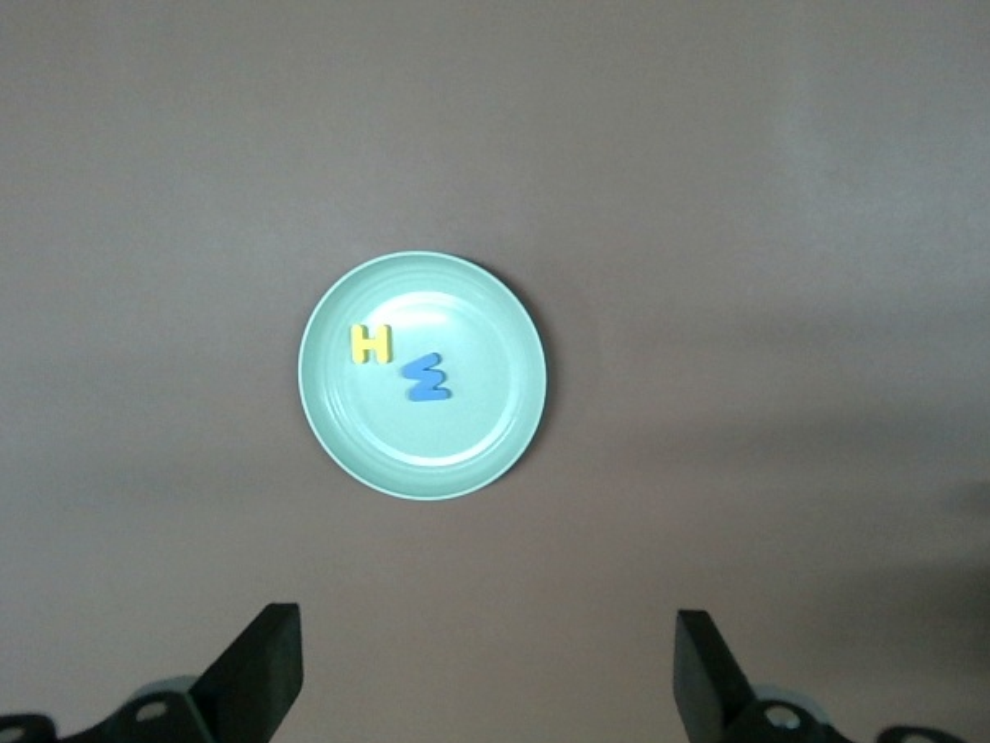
Q: The mint green plate located at (423, 405) — left of the gripper or not? Answer yes or no.
A: yes
Q: What distance along the pointing axis separates the jaws from the mint green plate located at (423, 405)? Give it in cm.
A: ~36.8cm
